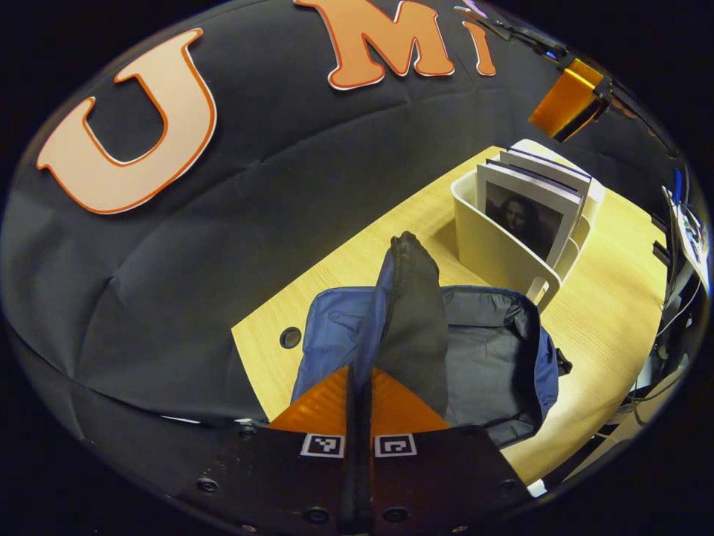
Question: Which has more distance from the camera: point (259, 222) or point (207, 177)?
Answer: point (259, 222)

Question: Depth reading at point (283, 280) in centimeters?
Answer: 56.0

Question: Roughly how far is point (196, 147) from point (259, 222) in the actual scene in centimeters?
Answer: 20.3

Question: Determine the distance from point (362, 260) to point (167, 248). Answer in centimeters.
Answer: 42.4

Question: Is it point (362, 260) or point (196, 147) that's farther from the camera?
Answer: point (362, 260)

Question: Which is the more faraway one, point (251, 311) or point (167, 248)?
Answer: point (251, 311)

